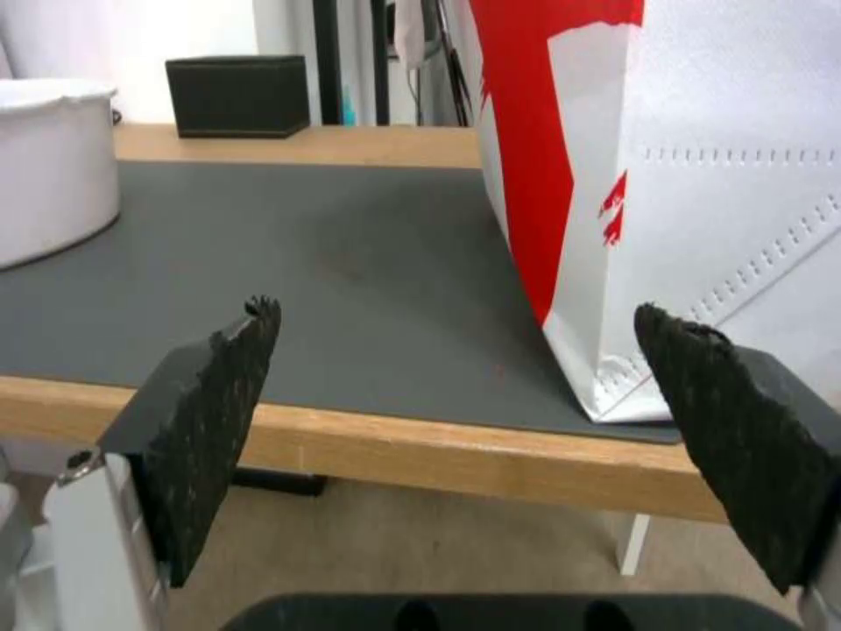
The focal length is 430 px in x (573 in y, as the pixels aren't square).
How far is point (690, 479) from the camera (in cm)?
21.6
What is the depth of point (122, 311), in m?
0.308
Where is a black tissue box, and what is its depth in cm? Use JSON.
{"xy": [226, 97], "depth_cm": 71.7}
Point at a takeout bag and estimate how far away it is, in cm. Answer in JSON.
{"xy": [661, 134], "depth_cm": 17.8}
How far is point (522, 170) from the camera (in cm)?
22.6
